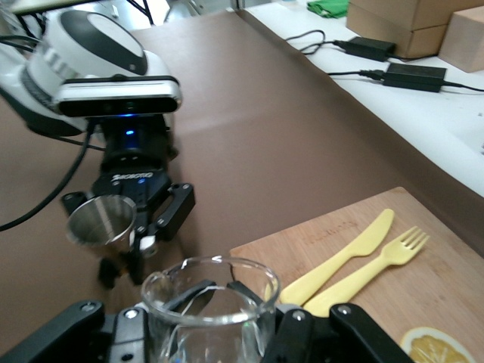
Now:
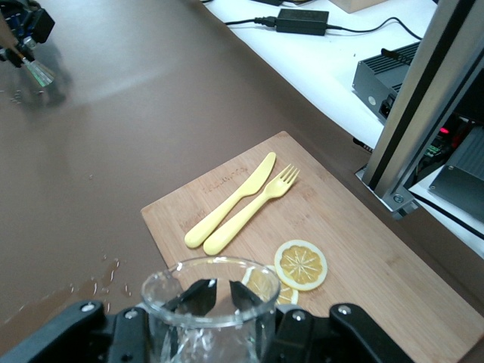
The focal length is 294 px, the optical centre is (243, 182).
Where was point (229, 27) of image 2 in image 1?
[331, 77]
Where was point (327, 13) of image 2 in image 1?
[444, 69]
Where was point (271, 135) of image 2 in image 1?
[384, 190]
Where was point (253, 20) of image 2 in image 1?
[358, 73]
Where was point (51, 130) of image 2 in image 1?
hidden
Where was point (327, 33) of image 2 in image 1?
[443, 90]
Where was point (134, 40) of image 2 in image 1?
[235, 82]
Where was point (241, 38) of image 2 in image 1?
[345, 88]
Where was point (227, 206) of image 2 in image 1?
[333, 265]
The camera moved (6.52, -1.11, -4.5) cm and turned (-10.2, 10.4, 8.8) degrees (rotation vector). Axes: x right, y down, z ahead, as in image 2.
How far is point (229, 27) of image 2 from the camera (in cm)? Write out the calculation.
In image 1: (331, 77)
Lens distortion: small
With the camera's turn undone = (331, 77) rotated by (10.2, -10.4, -8.8) degrees = (259, 9)
Disparity in x = 259 − 229 = 30 px
Pixels from centre = 259 − 243 = 16 px
Depth = (focal length × move right − pixels from centre × move ahead) ÷ disparity = (294 × 6.52 − 16 × (-4.5)) ÷ 30 = (1916.88 − (-72)) ÷ 30 = 1988.88 ÷ 30 = 66.3 cm
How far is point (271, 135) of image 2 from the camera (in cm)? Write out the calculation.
In image 1: (384, 190)
Lens distortion: small
With the camera's turn undone = (384, 190) rotated by (10.2, -10.4, -8.8) degrees = (320, 122)
Disparity in x = 320 − 271 = 49 px
Pixels from centre = 320 − 243 = 77 px
Depth = (focal length × move right − pixels from centre × move ahead) ÷ disparity = (294 × 6.52 − 77 × (-4.5)) ÷ 49 = (1916.88 − (-346.5)) ÷ 49 = 2263.38 ÷ 49 = 46.2 cm
